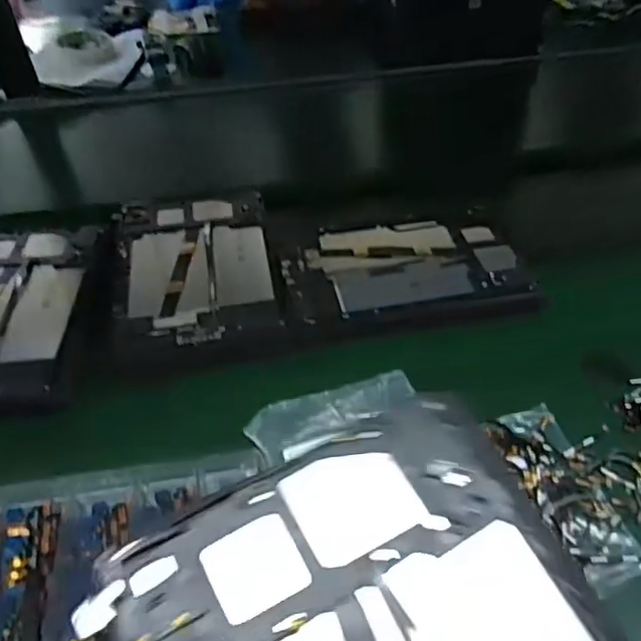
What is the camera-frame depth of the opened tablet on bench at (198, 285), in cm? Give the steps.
Opposite edges: (113, 310), (282, 310)
True size parallel to the image plane ≈ 16.6 cm
Apparent size = 282 - 113 = 169 px
Focal length ≈ 600 px
Depth = focal length · true size / apparent size = 600 · 16.6 / 169 = 58.9 cm
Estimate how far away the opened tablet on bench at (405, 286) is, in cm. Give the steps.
Opposite edges: (283, 290), (522, 258)
True size parallel to the image plane ≈ 23.7 cm
Apparent size = √((522 - 283)² + (290 - 258)²) = 241 px
Depth = focal length · true size / apparent size = 600 · 23.7 / 241 = 59.0 cm
